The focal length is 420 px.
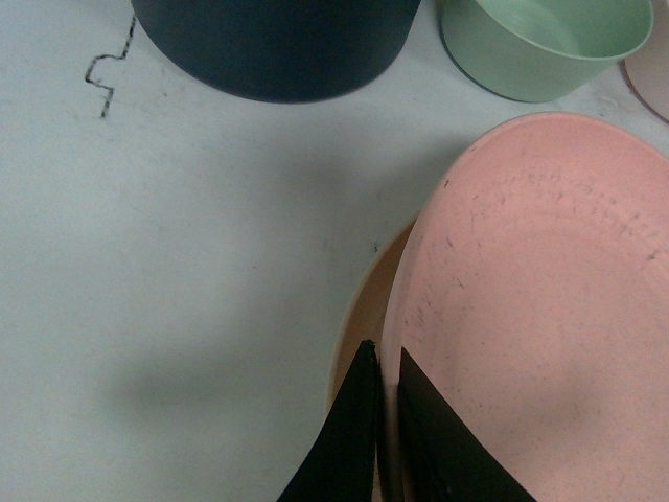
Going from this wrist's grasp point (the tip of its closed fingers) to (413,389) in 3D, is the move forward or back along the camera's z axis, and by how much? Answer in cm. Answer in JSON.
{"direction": "back", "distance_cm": 2.1}

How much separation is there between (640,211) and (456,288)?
0.101m

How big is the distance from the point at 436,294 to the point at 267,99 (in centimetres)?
14.1

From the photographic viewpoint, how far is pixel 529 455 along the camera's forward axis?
133mm

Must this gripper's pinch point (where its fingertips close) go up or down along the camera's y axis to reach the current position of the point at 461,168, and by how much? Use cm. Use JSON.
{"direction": "up", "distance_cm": 4.8}

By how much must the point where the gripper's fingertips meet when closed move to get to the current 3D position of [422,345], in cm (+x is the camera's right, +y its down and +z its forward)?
(1.8, 0.6, 2.5)

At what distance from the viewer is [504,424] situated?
0.133 m

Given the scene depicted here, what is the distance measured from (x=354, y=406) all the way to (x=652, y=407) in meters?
0.146

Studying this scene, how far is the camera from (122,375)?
0.155 m

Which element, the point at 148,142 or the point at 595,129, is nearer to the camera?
the point at 595,129

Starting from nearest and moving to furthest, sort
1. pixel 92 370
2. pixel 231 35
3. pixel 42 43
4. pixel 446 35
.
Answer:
pixel 92 370 < pixel 231 35 < pixel 42 43 < pixel 446 35

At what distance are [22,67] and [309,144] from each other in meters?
0.145

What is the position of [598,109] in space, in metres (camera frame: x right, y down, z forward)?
(0.168, -0.094, 0.263)

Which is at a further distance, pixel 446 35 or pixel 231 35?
pixel 446 35

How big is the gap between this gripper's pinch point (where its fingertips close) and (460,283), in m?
0.054

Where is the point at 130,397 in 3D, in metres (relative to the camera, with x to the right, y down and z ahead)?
(-0.075, 0.052, 0.153)

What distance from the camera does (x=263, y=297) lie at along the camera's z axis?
0.574 feet

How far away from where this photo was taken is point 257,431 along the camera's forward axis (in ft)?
0.506

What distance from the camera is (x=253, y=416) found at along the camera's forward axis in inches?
6.15

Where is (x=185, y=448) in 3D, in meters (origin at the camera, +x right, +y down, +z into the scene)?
(-0.053, 0.069, 0.149)

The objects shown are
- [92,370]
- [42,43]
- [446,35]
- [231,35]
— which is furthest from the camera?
[446,35]

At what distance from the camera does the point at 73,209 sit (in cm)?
17.7

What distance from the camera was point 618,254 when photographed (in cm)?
17.6

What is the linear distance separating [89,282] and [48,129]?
0.081 meters

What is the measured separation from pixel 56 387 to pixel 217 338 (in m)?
0.059

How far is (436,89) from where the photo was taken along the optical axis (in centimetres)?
24.7

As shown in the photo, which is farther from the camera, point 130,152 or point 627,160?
point 130,152
